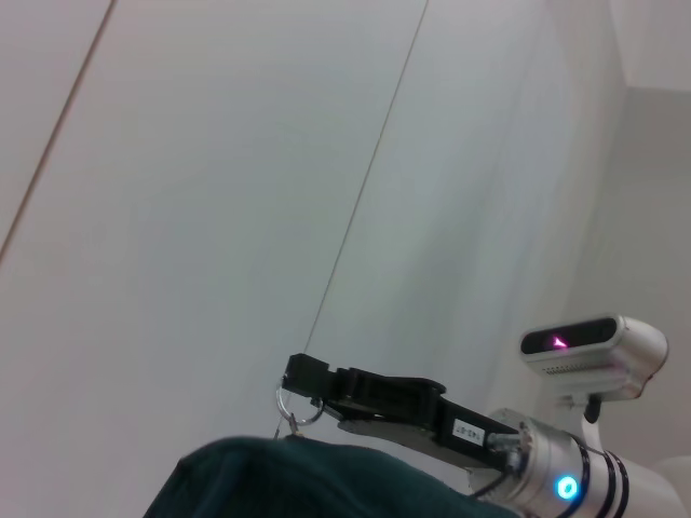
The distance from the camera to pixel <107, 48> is 45.5 cm.
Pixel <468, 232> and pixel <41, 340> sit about 72.0 cm from each other.
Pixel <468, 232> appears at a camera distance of 104.7 cm.
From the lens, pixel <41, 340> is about 46.6 cm away.
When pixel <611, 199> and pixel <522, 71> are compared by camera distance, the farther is pixel <611, 199>.
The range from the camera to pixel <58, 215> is 45.5 cm.
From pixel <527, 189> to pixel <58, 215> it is 95.5 cm.
